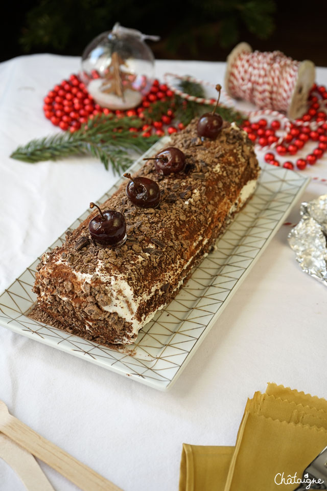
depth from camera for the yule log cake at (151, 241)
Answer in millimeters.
About 648 millimeters.
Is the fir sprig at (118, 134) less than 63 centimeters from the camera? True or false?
False.
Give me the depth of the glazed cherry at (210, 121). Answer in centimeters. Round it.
About 73 centimeters.
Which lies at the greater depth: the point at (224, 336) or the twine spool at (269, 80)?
The twine spool at (269, 80).
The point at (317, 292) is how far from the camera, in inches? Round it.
About 27 inches.
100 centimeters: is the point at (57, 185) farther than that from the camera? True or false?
False.
